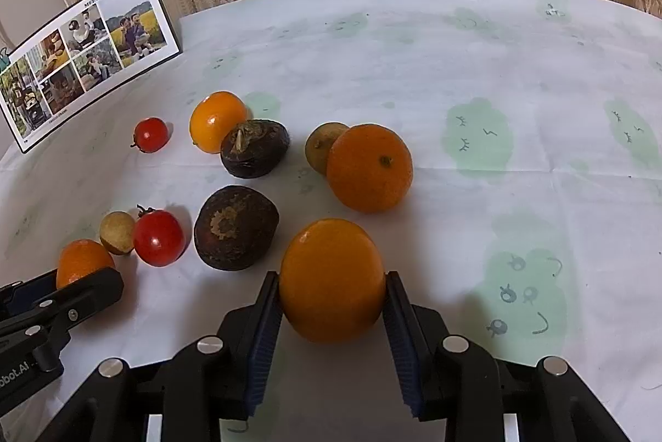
(1) is the round orange near column 331, row 282 thinner than 1.6 cm across
Solution: no
